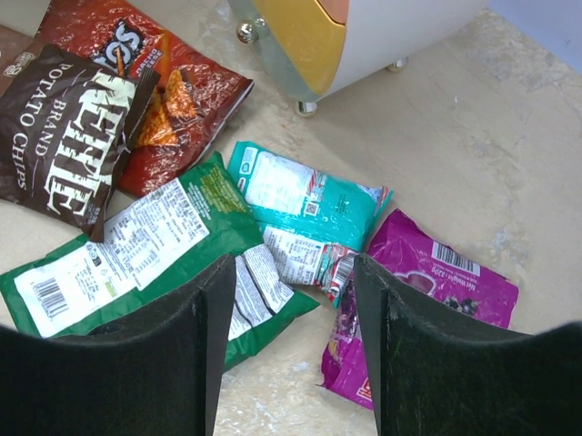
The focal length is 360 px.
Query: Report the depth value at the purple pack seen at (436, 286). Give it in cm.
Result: The camera is 31.8 centimetres from the purple pack seen at (436, 286).
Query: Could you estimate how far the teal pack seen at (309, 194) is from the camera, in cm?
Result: That's 35.0 centimetres.
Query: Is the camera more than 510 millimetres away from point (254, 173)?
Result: no
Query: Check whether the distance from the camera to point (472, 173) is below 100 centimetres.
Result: yes
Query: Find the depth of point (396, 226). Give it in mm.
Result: Roughly 337 millimetres from the viewpoint.
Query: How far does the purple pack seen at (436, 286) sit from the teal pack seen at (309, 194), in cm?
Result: Best guess: 14.4 centimetres.
